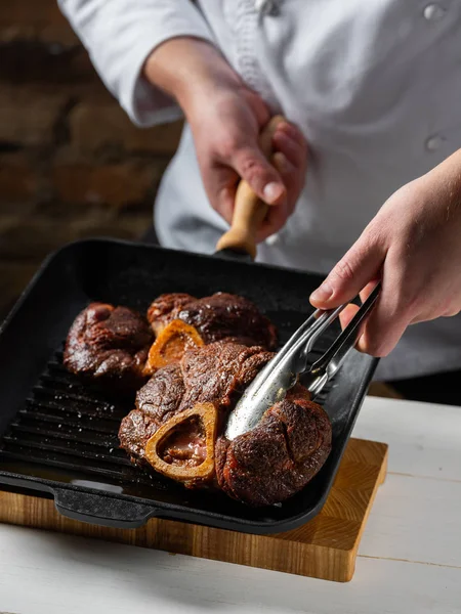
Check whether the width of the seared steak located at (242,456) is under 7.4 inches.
Yes
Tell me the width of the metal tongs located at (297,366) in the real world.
About 1.4 inches
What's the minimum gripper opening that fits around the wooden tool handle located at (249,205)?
About 1.0 inches
